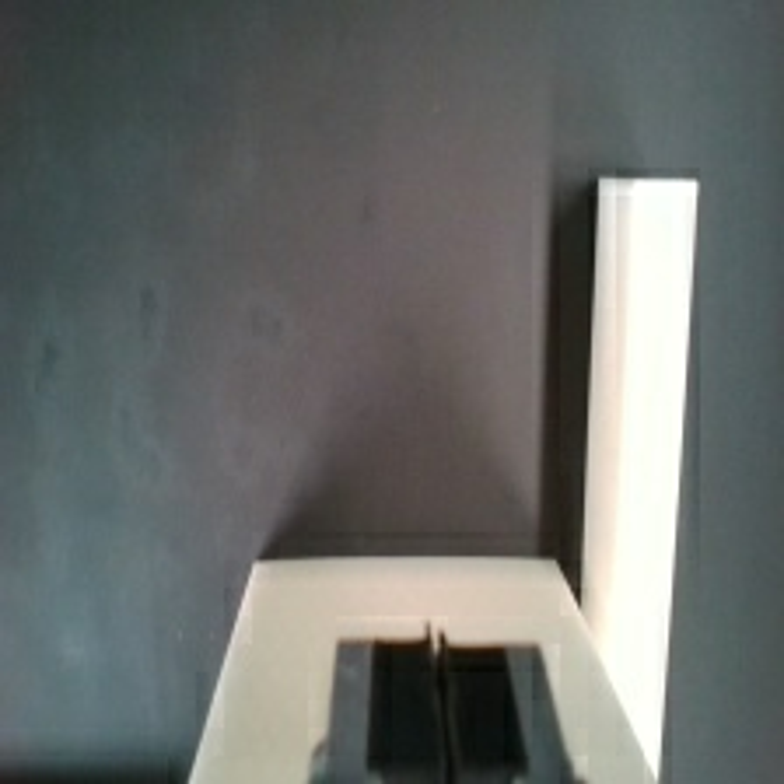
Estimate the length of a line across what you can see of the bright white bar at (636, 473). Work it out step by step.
Physical size ≈ 3.0 cm
Endpoints: (591, 471), (678, 476)
Size in the image = √((678 − 591)² + (476 − 471)²) = 87 px
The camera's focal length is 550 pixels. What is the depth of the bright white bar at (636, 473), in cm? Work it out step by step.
Distance = focal length × physical size / size in the image = 550 × 3.0 / 87 = 19.0 cm
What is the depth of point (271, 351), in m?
0.21
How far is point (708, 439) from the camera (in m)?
0.22
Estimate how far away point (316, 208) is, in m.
0.20
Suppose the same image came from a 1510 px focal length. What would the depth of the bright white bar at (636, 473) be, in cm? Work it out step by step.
Distance = focal length × physical size / size in the image = 1510 × 3.0 / 87 = 52.1 cm
